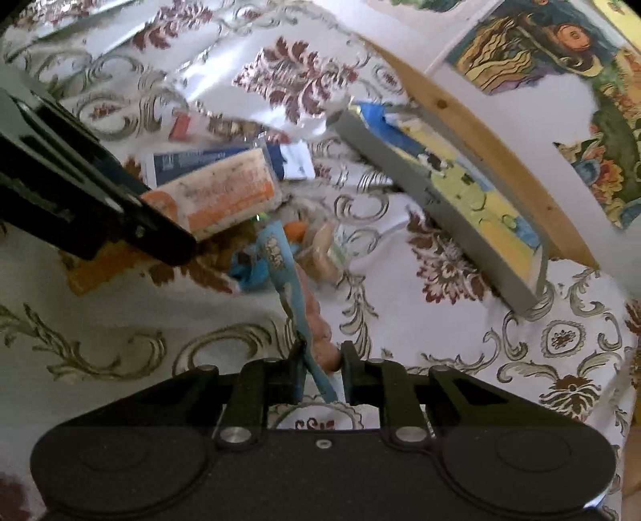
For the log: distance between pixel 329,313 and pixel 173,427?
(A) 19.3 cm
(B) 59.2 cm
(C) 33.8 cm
A
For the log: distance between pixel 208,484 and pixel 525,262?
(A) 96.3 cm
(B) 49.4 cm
B
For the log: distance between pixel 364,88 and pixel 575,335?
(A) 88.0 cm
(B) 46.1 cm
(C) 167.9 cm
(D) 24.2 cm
B
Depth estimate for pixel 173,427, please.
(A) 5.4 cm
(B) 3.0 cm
A
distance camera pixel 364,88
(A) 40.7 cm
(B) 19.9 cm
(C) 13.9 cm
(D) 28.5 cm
A
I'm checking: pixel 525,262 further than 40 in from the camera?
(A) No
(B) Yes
A
